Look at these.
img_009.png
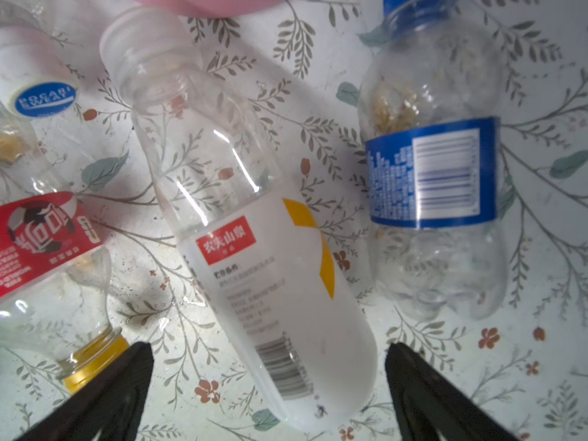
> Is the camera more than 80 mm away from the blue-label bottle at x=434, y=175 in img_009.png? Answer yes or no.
yes
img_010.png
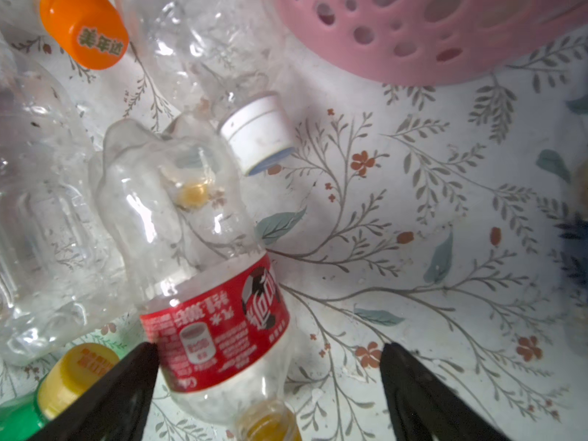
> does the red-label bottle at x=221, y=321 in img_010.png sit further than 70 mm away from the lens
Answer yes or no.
yes
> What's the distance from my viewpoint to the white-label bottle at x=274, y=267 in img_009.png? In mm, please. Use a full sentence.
In camera coordinates, the white-label bottle at x=274, y=267 in img_009.png has a depth of 95 mm.
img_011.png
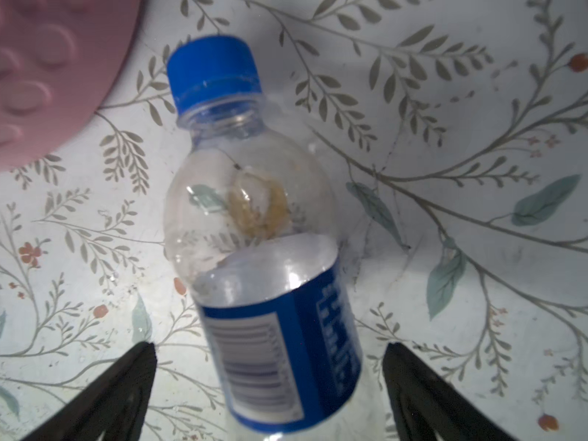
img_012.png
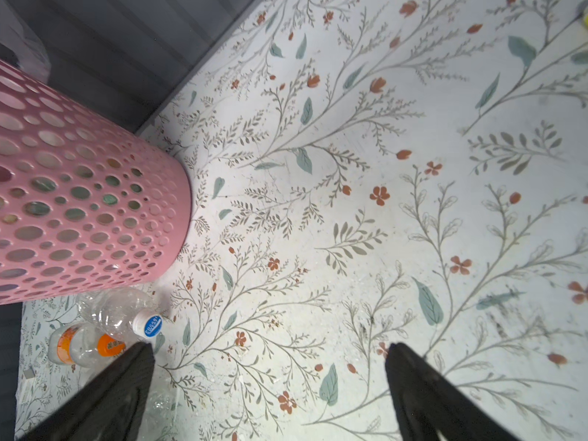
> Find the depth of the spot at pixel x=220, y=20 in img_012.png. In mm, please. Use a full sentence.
The camera sees the spot at pixel x=220, y=20 in img_012.png at a depth of 389 mm.
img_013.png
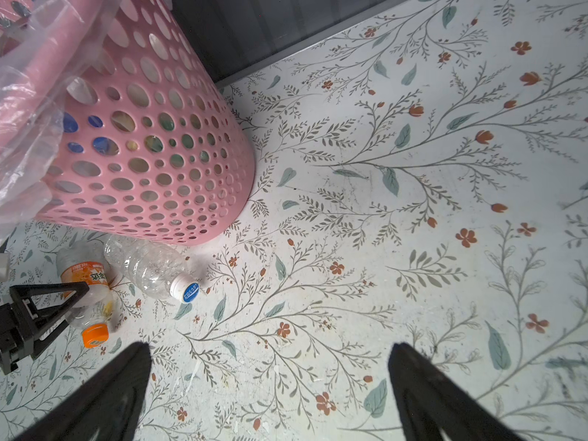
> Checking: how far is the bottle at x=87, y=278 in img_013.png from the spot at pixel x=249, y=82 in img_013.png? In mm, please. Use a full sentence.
The 3D distance between the bottle at x=87, y=278 in img_013.png and the spot at pixel x=249, y=82 in img_013.png comes to 394 mm.
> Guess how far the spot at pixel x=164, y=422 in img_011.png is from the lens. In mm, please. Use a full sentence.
The z-distance from the camera to the spot at pixel x=164, y=422 in img_011.png is 147 mm.
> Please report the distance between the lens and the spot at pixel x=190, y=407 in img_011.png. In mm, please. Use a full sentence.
The spot at pixel x=190, y=407 in img_011.png sits 145 mm from the camera.
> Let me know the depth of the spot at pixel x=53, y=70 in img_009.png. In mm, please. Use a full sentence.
Looking through the camera, the spot at pixel x=53, y=70 in img_009.png is about 97 mm away.
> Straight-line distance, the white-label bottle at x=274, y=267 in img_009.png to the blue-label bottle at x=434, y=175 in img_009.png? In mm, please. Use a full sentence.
The white-label bottle at x=274, y=267 in img_009.png and the blue-label bottle at x=434, y=175 in img_009.png are 78 mm apart.
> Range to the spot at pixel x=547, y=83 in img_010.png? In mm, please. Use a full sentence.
The spot at pixel x=547, y=83 in img_010.png is at a depth of 150 mm.
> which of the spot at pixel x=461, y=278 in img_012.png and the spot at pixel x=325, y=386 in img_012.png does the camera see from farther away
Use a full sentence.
Of the pair the spot at pixel x=461, y=278 in img_012.png and the spot at pixel x=325, y=386 in img_012.png, the one farther out is the spot at pixel x=325, y=386 in img_012.png.
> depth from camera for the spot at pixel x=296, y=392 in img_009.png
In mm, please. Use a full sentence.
As far as I can tell, the spot at pixel x=296, y=392 in img_009.png is 104 mm from the camera.
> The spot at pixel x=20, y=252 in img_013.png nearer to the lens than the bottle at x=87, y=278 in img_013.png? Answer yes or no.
no
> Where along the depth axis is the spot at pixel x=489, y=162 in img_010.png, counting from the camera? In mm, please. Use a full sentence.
The distance between the lens and the spot at pixel x=489, y=162 in img_010.png is 151 mm.
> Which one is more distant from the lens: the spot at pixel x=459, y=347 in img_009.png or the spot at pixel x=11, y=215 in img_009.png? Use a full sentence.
Between the spot at pixel x=459, y=347 in img_009.png and the spot at pixel x=11, y=215 in img_009.png, the one lying at greater depth is the spot at pixel x=459, y=347 in img_009.png.
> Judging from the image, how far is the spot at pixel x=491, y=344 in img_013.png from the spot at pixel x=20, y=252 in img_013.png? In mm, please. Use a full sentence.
The spot at pixel x=20, y=252 in img_013.png lies at a distance from the spot at pixel x=491, y=344 in img_013.png of about 836 mm.
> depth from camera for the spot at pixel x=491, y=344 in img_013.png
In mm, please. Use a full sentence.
From where the picture was taken, the spot at pixel x=491, y=344 in img_013.png is about 232 mm away.
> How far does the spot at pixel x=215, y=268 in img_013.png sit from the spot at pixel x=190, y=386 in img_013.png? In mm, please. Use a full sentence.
The spot at pixel x=190, y=386 in img_013.png and the spot at pixel x=215, y=268 in img_013.png sit about 138 mm from each other.
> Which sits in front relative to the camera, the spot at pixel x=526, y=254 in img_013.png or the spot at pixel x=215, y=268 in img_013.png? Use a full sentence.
Of the spot at pixel x=526, y=254 in img_013.png and the spot at pixel x=215, y=268 in img_013.png, the one in front from the camera's view is the spot at pixel x=526, y=254 in img_013.png.
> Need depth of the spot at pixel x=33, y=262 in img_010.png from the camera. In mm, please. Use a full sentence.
The depth at the spot at pixel x=33, y=262 in img_010.png is 84 mm.
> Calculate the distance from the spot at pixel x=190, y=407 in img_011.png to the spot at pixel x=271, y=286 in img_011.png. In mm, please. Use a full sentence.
Measured in 3D, the distance from the spot at pixel x=190, y=407 in img_011.png to the spot at pixel x=271, y=286 in img_011.png is 130 mm.
